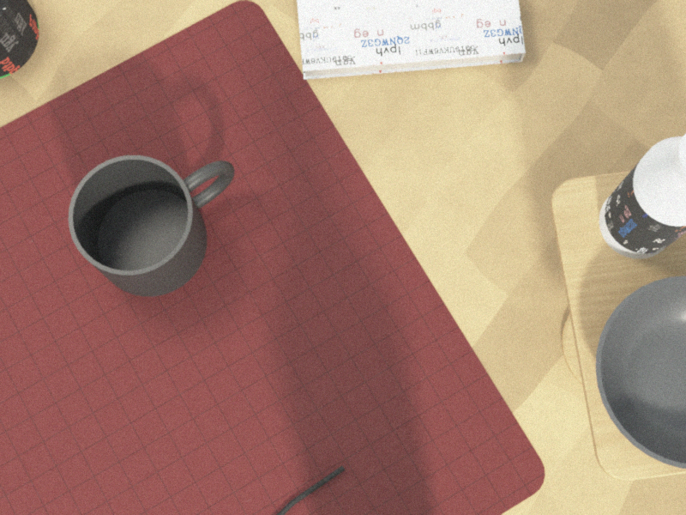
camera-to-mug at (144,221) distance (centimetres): 77.9
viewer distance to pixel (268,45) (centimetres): 81.5
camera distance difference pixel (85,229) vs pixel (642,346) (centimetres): 10.5
